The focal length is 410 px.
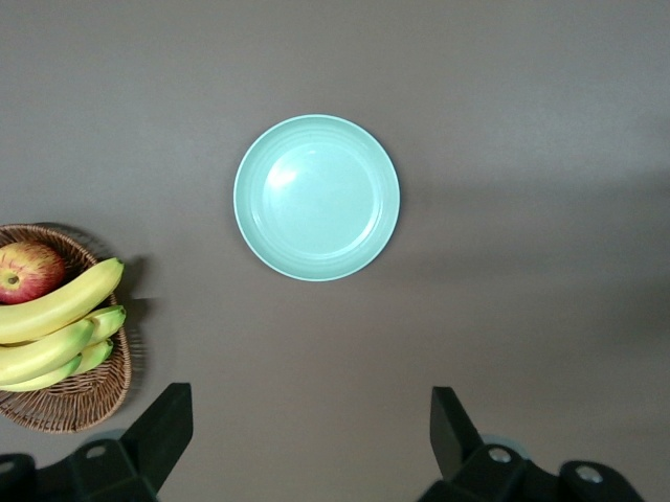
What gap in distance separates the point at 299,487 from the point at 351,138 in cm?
49.9

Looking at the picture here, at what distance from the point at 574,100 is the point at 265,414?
22.62 inches

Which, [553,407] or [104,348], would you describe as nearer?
[104,348]

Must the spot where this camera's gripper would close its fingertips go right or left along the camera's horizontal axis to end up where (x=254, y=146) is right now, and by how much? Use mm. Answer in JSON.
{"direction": "left", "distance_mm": 87}

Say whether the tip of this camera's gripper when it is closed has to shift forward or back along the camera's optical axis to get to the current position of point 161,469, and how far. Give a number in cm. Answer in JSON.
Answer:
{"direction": "back", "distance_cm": 3.8}

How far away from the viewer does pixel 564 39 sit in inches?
18.90

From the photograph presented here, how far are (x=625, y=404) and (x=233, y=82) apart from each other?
68.7cm

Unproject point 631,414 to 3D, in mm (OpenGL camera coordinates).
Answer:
(423, -229, -579)

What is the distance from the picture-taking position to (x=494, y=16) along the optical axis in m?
0.473

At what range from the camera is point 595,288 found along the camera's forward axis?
0.542 meters

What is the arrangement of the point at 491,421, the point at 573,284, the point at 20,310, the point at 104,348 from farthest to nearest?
the point at 491,421, the point at 573,284, the point at 104,348, the point at 20,310

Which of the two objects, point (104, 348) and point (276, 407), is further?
point (276, 407)

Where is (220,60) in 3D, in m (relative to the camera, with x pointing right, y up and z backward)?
(-0.139, 0.231, -0.476)

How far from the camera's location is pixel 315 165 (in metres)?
0.497

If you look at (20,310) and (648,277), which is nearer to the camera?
(20,310)

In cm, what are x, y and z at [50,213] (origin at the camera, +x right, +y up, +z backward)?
(-36.2, 5.3, -50.6)

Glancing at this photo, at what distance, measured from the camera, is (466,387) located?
22.21 inches

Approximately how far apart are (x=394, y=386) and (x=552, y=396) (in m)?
0.227

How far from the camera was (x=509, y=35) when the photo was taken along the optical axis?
1.567 feet

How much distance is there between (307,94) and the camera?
486 mm

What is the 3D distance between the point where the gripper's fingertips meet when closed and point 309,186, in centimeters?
36.9

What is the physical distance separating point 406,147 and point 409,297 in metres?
0.192

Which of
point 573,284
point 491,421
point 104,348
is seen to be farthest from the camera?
point 491,421

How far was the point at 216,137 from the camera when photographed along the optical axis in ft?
1.618

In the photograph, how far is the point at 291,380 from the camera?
557mm

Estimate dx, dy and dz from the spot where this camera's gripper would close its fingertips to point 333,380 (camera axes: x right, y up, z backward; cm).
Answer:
(0.4, -10.9, -39.4)
